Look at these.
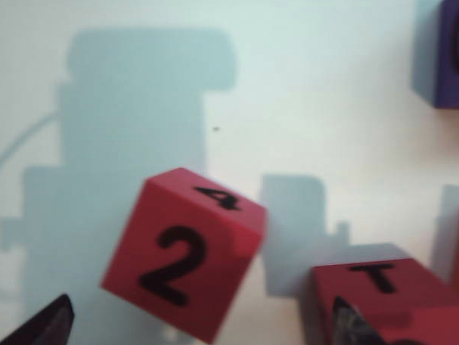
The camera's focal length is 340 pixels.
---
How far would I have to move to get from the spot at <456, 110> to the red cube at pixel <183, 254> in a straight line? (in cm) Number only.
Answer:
14.2
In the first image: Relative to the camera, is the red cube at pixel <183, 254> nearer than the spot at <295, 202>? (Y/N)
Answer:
Y
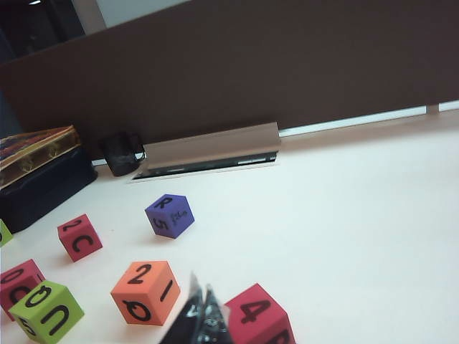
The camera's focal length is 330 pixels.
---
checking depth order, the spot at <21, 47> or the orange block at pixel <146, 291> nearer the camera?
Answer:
orange block at pixel <146, 291>
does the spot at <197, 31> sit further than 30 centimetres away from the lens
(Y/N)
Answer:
Y
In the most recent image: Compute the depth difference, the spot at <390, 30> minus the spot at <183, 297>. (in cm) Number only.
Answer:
22.2
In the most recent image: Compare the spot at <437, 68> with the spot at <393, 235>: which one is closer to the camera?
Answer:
spot at <393, 235>
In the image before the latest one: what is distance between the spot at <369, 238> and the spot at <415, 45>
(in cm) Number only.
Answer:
9.5
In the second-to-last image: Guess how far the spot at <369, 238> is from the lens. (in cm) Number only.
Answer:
17.4
